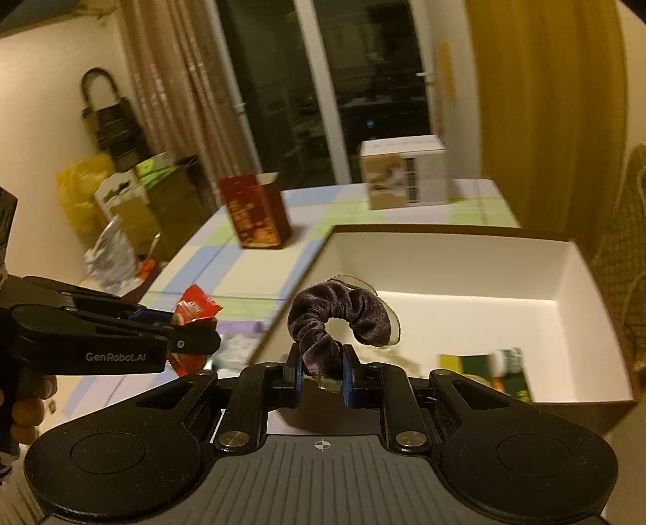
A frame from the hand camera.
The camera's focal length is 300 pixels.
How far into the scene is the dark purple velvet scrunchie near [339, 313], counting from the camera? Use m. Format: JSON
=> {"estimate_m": 0.140}
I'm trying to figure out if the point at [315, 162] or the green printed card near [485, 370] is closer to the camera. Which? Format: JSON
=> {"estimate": "green printed card near [485, 370]"}
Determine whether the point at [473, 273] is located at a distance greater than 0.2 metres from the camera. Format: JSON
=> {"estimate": true}
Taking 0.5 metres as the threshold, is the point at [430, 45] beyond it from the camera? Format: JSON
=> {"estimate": true}
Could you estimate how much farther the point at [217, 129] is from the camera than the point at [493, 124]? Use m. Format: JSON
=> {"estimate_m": 0.918}
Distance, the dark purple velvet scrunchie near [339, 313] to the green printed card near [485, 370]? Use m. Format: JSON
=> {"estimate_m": 0.262}
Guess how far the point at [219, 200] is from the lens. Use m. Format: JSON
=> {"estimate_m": 1.693}
